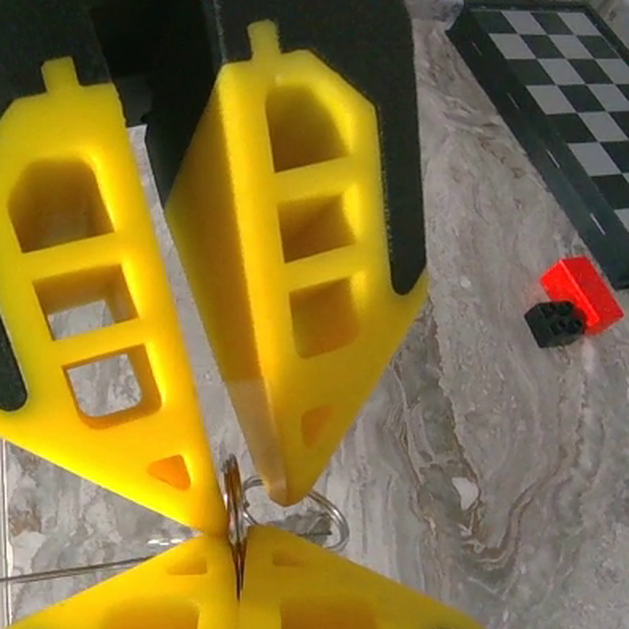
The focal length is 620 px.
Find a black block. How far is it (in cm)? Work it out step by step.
Position in the image: (555, 323)
Endpoints: (529, 324), (583, 324)
Size in pixels = 583 - 529 = 54 px
True size ≈ 4.1 cm
Distance = focal length * true size / size in pixels = 620 * 4.1 / 54 = 47.1 cm
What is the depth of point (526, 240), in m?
0.552
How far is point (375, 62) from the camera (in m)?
0.079
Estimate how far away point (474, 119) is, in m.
0.627
